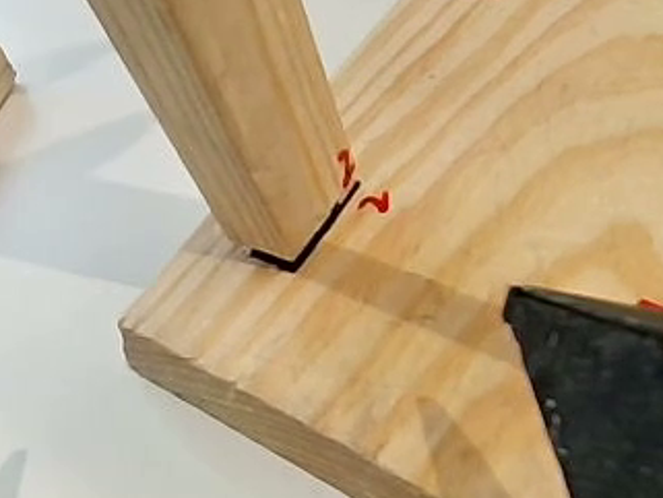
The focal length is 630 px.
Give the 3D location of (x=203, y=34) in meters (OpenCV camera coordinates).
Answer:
(-0.021, -0.036, 0.102)

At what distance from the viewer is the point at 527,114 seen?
7.05 inches

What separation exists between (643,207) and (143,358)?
0.120 metres

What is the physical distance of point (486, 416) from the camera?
127mm

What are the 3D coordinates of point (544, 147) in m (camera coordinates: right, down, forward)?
(0.052, -0.025, 0.171)

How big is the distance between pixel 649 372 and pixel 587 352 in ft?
0.036

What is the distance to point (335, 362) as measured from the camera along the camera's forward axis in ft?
0.444

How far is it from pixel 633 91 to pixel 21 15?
26.7cm

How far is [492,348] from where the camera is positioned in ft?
0.447

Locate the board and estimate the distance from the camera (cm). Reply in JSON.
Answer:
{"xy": [542, 191], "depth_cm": 16.1}

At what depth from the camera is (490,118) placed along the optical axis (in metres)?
0.179

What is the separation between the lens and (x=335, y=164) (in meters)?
0.150

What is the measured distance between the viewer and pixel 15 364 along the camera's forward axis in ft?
0.539

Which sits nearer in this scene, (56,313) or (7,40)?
(56,313)

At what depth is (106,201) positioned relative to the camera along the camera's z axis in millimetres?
208

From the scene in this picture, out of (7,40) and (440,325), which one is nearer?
(440,325)

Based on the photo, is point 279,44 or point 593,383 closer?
point 593,383
